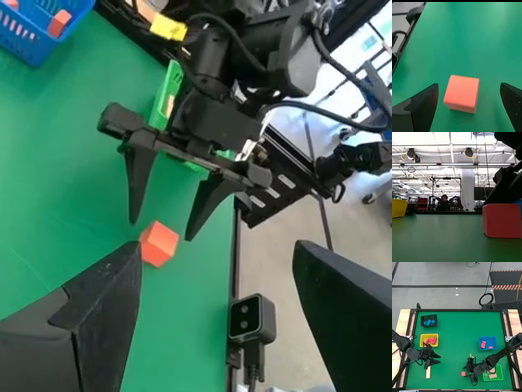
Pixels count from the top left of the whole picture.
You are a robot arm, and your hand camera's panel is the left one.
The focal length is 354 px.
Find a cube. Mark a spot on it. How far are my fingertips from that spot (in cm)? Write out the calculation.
Where the fingertips would meet: pixel (217, 261), depth ≈ 11.0 cm
Cube: pixel (158, 242), depth ≈ 35.4 cm
Forward = object depth - fingertip depth = 35.4 - 11.0 = 24.4 cm
Right of the fingertips ≈ -3.6 cm
Down from the fingertips ≈ 2.4 cm
Straight-line distance = √(forward² + right² + down²) = √(24.4² + (-3.6)² + 2.4²) = 24.8 cm
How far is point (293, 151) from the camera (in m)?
0.752
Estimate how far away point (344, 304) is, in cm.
7.7
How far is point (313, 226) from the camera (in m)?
2.468
